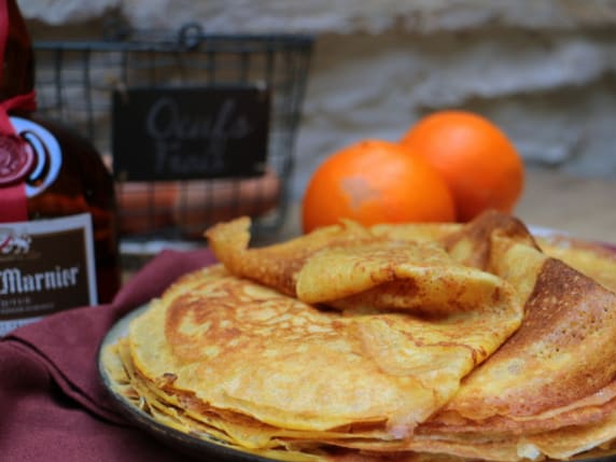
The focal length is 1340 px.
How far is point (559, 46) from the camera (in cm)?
103.5
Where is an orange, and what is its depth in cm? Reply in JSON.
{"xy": [375, 187], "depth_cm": 72.8}
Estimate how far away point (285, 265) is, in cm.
59.6
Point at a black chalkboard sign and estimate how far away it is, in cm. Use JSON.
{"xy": [190, 133], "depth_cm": 76.6}
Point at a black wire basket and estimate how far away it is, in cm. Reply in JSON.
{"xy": [184, 67], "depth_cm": 85.3}
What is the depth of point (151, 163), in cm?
76.1
